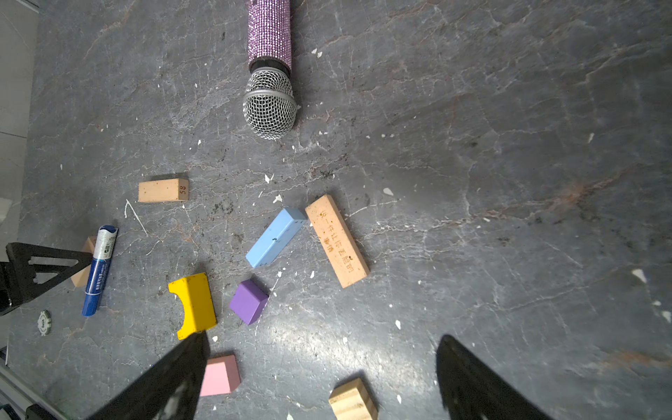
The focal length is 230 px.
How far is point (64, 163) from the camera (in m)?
0.410
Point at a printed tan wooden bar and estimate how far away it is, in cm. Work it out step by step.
Pixel: (339, 245)
Opposite edges: (316, 201), (357, 281)
Size in pixels = sqrt((357 - 316)**2 + (281 - 201)**2) = 90 px
Real size ~ 7.4 cm
Distance = focal length * real size / size in pixels = 230 * 7.4 / 90 = 18.9 cm
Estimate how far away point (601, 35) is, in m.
0.157
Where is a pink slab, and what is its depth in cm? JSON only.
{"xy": [222, 378], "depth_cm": 24.3}
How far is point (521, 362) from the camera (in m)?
0.165
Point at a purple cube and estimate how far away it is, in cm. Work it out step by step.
Pixel: (250, 299)
Opposite edges: (236, 290), (260, 313)
Size in pixels = sqrt((260 - 236)**2 + (313 - 290)**2) = 33 px
Real size ~ 3.3 cm
Distance = focal length * real size / size in pixels = 230 * 3.3 / 33 = 23.0 cm
